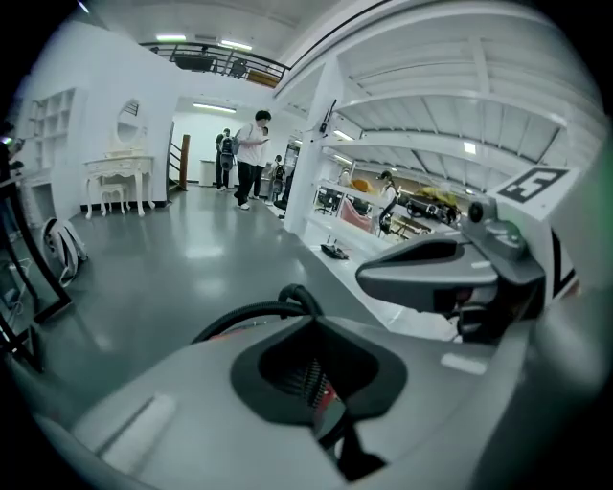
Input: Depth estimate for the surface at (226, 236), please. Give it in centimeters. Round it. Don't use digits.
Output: One hundred forty-one centimetres.
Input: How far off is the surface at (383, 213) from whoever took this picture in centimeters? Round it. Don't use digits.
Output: Eighty-seven centimetres.
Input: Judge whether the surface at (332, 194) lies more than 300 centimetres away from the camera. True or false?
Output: True.
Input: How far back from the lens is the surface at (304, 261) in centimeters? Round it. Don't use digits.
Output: One hundred thirty-nine centimetres.
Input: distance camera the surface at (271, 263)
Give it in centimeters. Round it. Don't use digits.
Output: One hundred twenty-three centimetres.
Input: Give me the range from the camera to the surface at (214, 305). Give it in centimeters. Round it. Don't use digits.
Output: Seventy centimetres.
